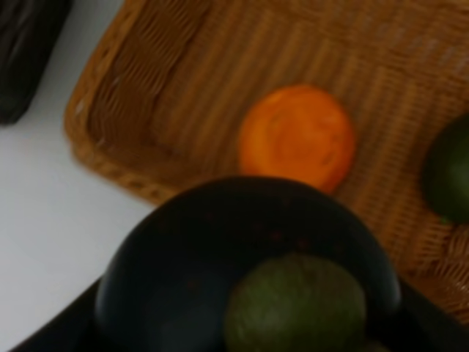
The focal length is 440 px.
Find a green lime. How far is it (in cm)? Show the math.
Location: (446, 171)
Opposite edges: (444, 128), (444, 221)
Apparent span = 221 − 128 = 93 px
True span ≈ 6.5 cm
Distance from the camera = focal length × true span / apparent span = 440 × 6.5 / 93 = 30.8 cm
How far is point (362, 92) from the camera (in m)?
0.35
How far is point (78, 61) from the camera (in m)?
0.35
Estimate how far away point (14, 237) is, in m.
0.33
